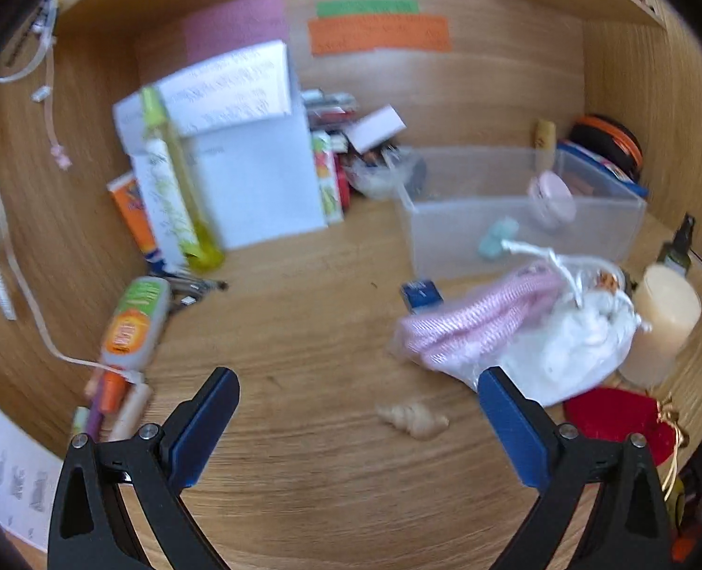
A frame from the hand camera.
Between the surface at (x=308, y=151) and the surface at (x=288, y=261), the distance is twelve centimetres.
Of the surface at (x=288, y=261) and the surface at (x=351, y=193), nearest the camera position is the surface at (x=288, y=261).
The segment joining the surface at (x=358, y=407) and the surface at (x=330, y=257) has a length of sixteen centimetres.
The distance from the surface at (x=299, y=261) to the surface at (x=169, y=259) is seventeen centimetres.
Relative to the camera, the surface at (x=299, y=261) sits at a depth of twenty-nine centimetres.
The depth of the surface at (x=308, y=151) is twenty-eight centimetres.
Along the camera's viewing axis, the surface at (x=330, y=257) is twenty-nine centimetres out.
